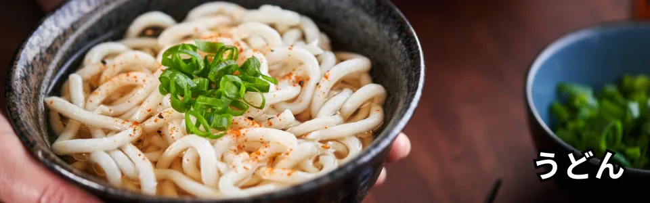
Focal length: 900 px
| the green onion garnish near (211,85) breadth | 4.7 centimetres |
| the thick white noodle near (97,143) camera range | 38.6 centimetres |
